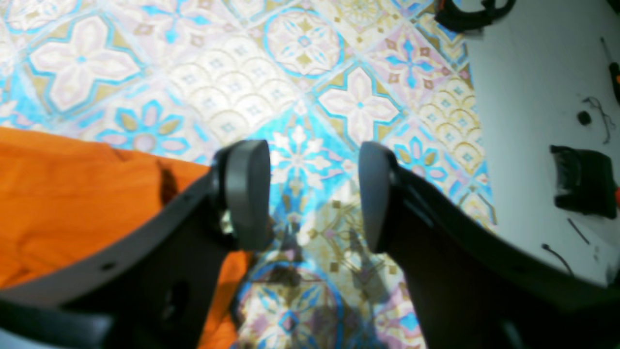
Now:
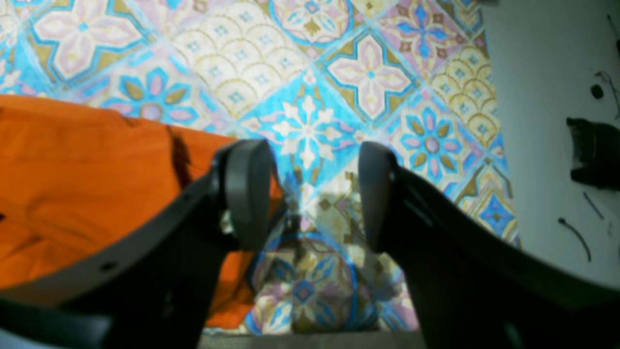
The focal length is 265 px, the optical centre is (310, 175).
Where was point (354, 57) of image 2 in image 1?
[344, 88]
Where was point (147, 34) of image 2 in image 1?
[145, 68]
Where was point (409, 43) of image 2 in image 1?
[397, 75]
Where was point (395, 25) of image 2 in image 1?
[384, 58]
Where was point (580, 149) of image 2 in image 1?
[564, 175]
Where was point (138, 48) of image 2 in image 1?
[135, 81]
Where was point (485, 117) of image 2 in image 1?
[470, 145]
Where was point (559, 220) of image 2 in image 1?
[543, 246]
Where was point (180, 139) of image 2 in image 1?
[170, 171]
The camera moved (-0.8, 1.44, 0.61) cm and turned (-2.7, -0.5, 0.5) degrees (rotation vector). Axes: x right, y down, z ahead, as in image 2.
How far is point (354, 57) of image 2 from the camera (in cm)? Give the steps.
In image 1: (344, 88)
Lens distortion: small
With the camera's turn undone = (344, 88) rotated by (2.7, 0.5, -0.5) degrees = (346, 74)
Disparity in y = 74 - 57 = 17 px
Pixels from centre = 74 - 175 = -101 px
Depth = (focal length · move down - pixels from centre · move ahead) / disparity = (265 · 1.44 - (-101) · 0.61) / 17 = (381.6 - (-61.61)) / 17 = 443.21 / 17 = 26.1 cm
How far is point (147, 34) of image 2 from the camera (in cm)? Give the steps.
In image 1: (145, 68)
Lens distortion: small
With the camera's turn undone = (145, 68) rotated by (2.7, 0.5, -0.5) degrees = (144, 55)
Disparity in y = 55 - 34 = 21 px
Pixels from centre = 55 - 175 = -120 px
Depth = (focal length · move down - pixels from centre · move ahead) / disparity = (265 · 1.44 - (-120) · 0.61) / 21 = (381.6 - (-73.2)) / 21 = 454.8 / 21 = 21.7 cm
